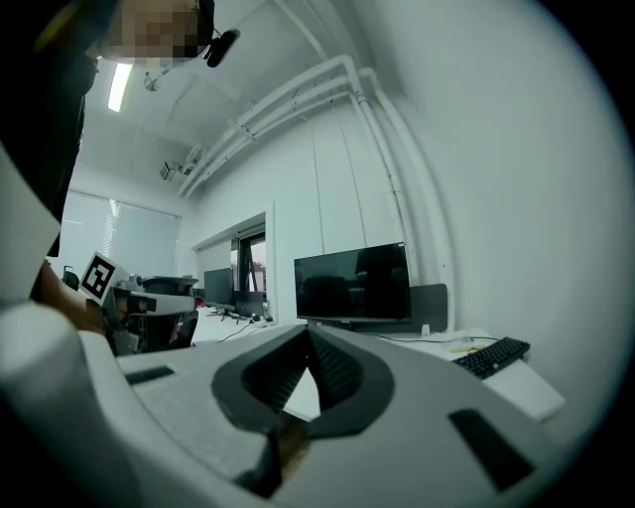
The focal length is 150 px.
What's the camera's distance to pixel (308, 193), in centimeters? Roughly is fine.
I'd say 120 centimeters.
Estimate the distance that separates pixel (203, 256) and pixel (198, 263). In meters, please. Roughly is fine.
0.25 meters or so.
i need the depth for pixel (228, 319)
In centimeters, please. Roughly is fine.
It's roughly 116 centimeters from the lens.
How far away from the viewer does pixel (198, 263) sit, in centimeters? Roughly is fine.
239 centimeters from the camera.
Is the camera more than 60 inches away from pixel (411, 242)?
No.
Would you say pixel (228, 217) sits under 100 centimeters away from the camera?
No.
